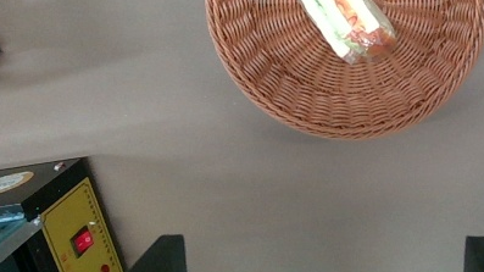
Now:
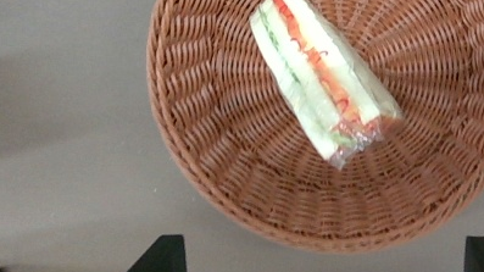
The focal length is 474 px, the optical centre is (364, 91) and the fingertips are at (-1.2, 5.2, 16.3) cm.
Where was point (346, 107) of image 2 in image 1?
[356, 22]
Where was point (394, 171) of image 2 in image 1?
[389, 81]
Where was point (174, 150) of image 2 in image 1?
[225, 60]
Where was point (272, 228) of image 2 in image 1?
[297, 120]
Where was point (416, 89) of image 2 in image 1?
[406, 17]
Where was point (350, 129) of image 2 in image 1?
[358, 37]
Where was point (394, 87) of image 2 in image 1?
[390, 15]
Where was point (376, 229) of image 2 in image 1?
[375, 122]
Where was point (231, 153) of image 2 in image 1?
[265, 65]
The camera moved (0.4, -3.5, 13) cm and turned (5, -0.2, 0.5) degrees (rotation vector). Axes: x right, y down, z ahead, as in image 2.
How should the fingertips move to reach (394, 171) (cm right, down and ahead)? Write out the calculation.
Match in image 1: (389, 81)
Lens distortion: small
Without the rotation = (389, 81) rotated by (-5, 0.2, -0.5) degrees = (391, 122)
Disparity in y = 122 - 171 = -49 px
Pixels from centre = 122 - 91 = 31 px
Depth = (focal length · move down - pixels from centre · move ahead) / disparity = (474 · (-3.5) - 31 · 13) / (-49) = (-1659 - 403) / (-49) = -2062 / (-49) = 42.1 cm
Right of the camera = (x - centre x) · depth / focal length = (394 - 364) · 42.1 / 474 = 2.7 cm
Down from the camera = (y - centre y) · depth / focal length = (171 - 91) · 42.1 / 474 = 7.1 cm
From the fingertips = (right, down, depth) - fingertips = (2.7, 7.1, 42.1) - (-1.2, 5.2, 16.3) = (3.9, 1.9, 25.8) cm
Would closing now pinch that exact spot? no
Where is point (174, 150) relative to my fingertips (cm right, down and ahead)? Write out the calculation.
Match in image 1: (225, 60)
Lens distortion: small
Without the rotation = (225, 60) rotated by (-5, 0.2, -0.5) degrees = (227, 103)
Disparity in x = 227 - 174 = 53 px
Pixels from centre = 227 - 364 = -137 px
Depth = (focal length · move right - pixels from centre · move ahead) / disparity = (474 · 0.4 - (-137) · 13) / 53 = (189.6 - (-1781)) / 53 = 1970.6 / 53 = 37.2 cm
Right of the camera = (x - centre x) · depth / focal length = (174 - 364) · 37.2 / 474 = -14.9 cm
Down from the camera = (y - centre y) · depth / focal length = (150 - 91) · 37.2 / 474 = 4.6 cm
From the fingertips = (right, down, depth) - fingertips = (-14.9, 4.6, 37.2) - (-1.2, 5.2, 16.3) = (-13.7, -0.6, 20.9) cm
Would closing now pinch that exact spot? no
